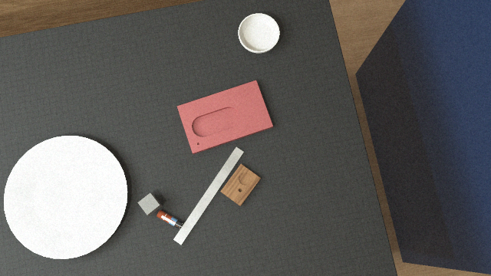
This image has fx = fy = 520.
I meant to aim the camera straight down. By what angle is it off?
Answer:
11°
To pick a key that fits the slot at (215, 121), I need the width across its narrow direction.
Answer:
1.7 inches
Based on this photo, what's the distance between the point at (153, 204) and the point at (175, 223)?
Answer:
2.2 inches
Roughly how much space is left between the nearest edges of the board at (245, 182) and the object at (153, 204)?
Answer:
4.5 inches
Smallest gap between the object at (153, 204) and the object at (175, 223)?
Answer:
0.2 inches
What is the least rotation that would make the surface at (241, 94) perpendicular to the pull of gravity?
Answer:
0°
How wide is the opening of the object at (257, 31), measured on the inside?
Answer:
3.1 inches
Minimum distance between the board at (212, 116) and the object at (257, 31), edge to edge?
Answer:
2.2 inches
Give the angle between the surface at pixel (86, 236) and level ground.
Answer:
19°
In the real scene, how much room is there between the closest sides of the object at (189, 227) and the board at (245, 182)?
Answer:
0.2 inches
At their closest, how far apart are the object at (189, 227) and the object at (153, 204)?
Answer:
2.1 inches
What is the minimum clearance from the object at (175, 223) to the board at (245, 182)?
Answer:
3.6 inches
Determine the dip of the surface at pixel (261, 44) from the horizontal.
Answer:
0°
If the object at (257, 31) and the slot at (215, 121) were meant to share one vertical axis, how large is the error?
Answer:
7.9 inches
